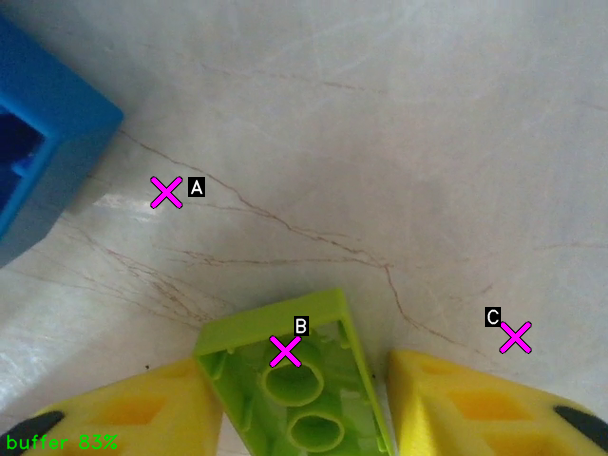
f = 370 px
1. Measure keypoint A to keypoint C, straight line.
8.5 cm
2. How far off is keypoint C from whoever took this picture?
8.8 cm
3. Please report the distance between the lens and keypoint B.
7.7 cm
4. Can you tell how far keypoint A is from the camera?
7.4 cm
